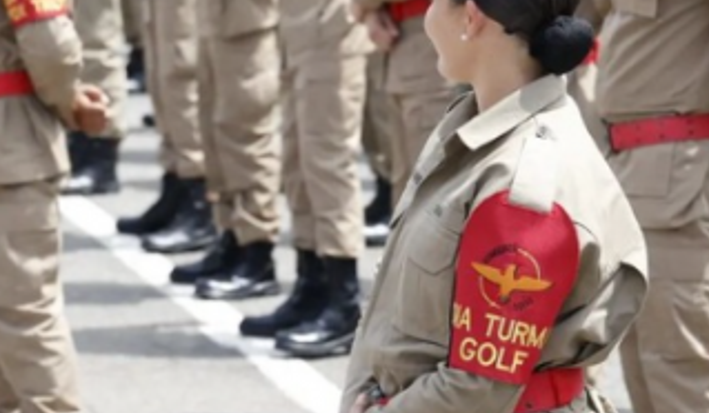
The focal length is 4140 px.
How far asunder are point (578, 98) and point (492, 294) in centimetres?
710

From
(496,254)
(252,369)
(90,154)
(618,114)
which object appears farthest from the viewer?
(90,154)

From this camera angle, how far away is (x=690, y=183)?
11432 mm

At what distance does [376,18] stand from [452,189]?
8.11m

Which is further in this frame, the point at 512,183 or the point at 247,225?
the point at 247,225

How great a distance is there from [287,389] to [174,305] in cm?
265

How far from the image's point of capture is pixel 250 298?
17.9 meters

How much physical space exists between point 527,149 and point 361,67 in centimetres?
994

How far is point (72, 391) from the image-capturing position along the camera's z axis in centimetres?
1211

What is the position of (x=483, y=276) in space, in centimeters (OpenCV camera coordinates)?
(21, 12, 690)

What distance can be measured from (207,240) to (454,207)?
1285 centimetres

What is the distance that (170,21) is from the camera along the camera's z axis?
791 inches

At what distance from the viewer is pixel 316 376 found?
1562 cm

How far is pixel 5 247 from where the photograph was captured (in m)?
12.0

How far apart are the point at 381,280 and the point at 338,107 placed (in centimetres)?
933

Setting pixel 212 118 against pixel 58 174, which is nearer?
pixel 58 174

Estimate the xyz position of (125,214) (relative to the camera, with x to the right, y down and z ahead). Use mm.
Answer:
(-1171, 40, 21204)

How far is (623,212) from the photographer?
732 centimetres

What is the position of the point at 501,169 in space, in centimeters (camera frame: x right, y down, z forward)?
(25, -6, 702)

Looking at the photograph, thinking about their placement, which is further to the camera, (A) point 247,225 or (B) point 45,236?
(A) point 247,225

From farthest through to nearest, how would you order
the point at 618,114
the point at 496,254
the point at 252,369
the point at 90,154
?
the point at 90,154, the point at 252,369, the point at 618,114, the point at 496,254

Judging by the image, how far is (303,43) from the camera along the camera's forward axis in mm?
16814

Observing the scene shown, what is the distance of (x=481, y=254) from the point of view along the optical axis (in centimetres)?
691
